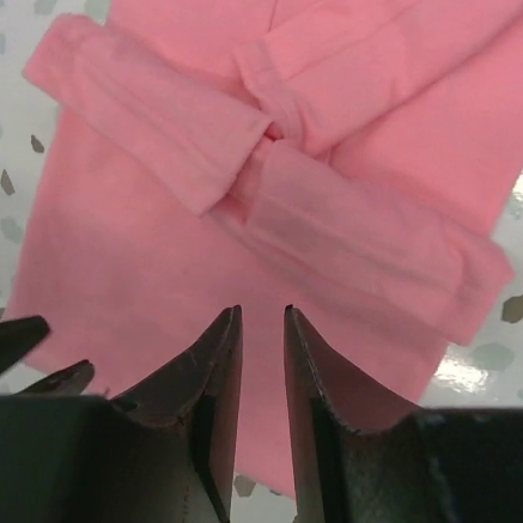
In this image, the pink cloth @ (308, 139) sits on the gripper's right.
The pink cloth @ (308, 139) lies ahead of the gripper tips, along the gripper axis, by 0.088 m.
